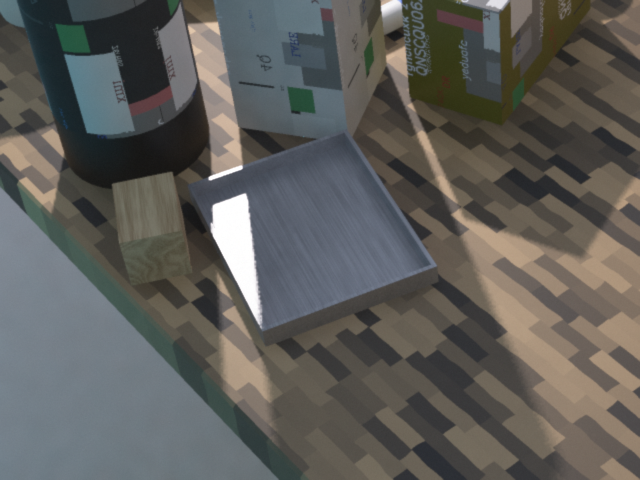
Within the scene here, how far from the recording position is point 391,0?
961 mm

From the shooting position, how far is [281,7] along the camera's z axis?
80.8cm

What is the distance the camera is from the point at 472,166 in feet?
2.762

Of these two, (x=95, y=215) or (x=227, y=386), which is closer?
(x=227, y=386)

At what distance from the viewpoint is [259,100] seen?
0.865 meters

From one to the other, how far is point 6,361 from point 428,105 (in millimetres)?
959

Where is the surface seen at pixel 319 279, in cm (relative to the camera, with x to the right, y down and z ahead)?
(0.0, 2.1, 78.9)

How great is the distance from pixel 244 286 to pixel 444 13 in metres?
0.193

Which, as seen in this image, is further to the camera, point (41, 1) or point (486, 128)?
point (486, 128)

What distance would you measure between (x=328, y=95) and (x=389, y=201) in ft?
0.252

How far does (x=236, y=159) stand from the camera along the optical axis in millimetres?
868

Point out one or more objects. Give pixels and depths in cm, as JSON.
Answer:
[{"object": "block", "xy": [151, 228], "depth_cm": 78.7}]

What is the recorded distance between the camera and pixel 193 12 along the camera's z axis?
3.199 feet

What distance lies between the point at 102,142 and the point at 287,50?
0.382 ft

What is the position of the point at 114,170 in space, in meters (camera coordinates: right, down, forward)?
(-0.118, -0.040, 0.850)

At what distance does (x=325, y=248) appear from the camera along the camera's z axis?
804mm

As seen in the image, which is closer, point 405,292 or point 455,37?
point 405,292

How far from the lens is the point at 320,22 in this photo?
80.7 cm
